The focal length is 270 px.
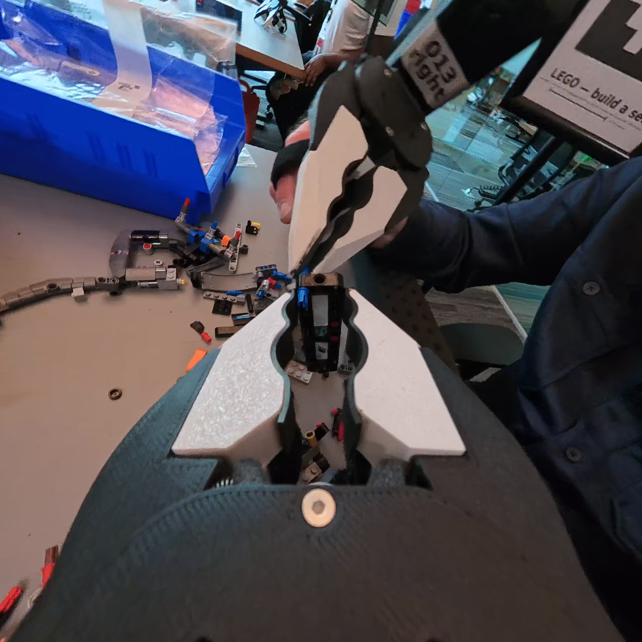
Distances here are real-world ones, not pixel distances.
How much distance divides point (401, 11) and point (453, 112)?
320.5 centimetres

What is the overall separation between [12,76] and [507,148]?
4907mm

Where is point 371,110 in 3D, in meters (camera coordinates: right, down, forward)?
(0.030, -0.126, 0.161)

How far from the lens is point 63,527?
0.502ft

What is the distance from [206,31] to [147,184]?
0.740ft

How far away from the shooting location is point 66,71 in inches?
12.77

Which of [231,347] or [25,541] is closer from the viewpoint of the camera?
[231,347]

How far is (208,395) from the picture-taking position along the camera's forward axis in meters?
0.076

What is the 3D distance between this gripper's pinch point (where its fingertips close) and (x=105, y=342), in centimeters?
19.0

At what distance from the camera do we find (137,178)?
27.8 centimetres

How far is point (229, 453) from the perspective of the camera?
62mm

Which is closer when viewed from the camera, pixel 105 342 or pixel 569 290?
pixel 105 342

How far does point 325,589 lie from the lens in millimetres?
40

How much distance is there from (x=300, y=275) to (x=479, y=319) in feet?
5.967

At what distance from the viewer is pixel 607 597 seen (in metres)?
0.260

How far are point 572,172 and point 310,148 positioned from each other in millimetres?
3003

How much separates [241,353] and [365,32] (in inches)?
74.54

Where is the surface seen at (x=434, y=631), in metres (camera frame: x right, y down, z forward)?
(0.016, 0.042, 0.037)

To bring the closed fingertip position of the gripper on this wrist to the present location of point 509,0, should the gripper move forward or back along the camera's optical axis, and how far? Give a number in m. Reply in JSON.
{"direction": "back", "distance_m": 0.028}

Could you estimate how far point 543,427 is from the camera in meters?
0.277

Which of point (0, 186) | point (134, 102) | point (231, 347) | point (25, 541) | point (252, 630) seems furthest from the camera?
point (134, 102)

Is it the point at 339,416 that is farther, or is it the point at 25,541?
the point at 339,416

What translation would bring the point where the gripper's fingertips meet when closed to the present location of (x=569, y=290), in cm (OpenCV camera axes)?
(27.3, -1.8, 14.4)

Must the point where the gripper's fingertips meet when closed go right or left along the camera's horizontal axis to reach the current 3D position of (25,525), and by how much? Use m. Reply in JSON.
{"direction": "left", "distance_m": 0.164}

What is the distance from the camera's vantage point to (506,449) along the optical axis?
2.46 inches

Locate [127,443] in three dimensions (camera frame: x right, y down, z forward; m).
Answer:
(-0.046, 0.029, 0.064)

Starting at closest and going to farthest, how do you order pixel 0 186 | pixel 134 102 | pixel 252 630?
1. pixel 252 630
2. pixel 0 186
3. pixel 134 102
